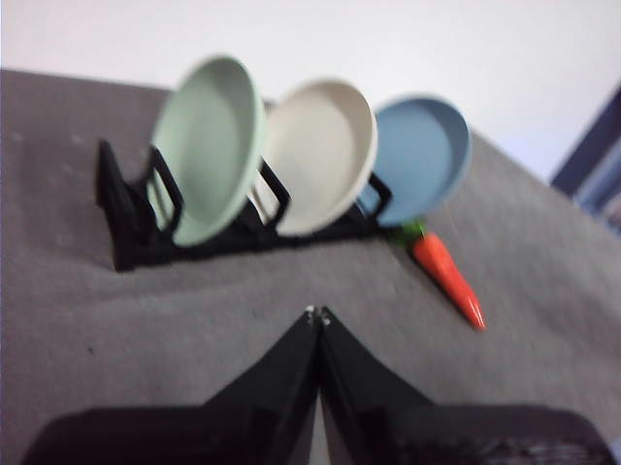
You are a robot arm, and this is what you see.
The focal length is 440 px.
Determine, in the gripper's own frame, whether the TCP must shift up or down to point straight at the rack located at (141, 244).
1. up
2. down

2. down

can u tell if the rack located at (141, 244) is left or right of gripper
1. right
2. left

2. left

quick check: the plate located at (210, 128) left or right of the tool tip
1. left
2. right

1. left

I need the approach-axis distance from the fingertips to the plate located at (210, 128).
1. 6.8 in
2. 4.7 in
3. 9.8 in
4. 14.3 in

4. 14.3 in

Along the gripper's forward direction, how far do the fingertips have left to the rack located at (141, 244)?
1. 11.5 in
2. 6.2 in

1. 11.5 in

